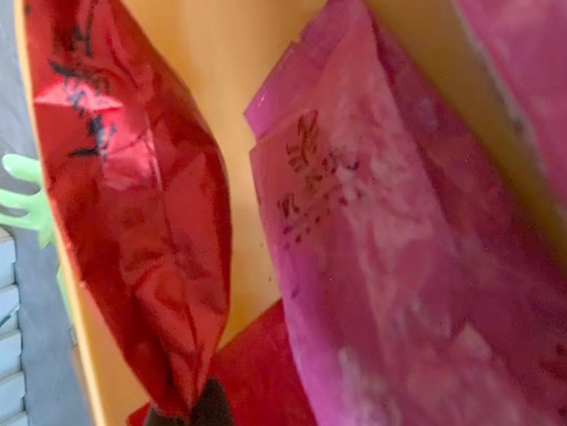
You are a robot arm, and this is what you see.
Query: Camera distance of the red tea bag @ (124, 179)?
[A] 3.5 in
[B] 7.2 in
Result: A
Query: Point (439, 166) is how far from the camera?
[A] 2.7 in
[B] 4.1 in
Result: B
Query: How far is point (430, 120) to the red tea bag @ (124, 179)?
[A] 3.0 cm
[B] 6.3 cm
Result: B
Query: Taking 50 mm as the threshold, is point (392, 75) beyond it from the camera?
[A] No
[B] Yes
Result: B
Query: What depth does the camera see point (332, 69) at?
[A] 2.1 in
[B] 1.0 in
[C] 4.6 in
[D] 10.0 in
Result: C
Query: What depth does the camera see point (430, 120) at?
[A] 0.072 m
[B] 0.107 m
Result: B
